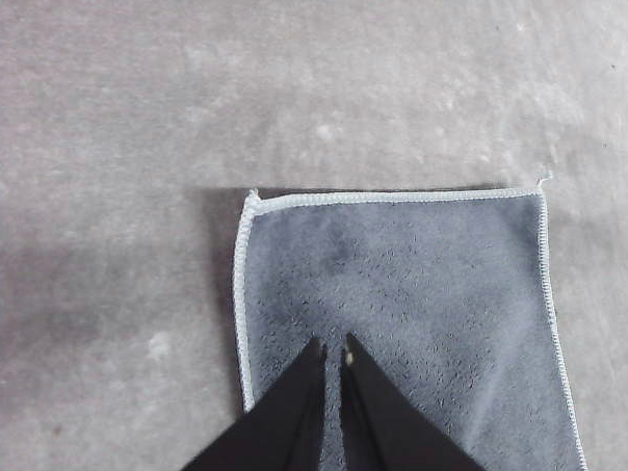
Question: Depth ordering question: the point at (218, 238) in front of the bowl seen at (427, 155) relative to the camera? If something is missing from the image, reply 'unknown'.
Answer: unknown

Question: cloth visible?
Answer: Yes.

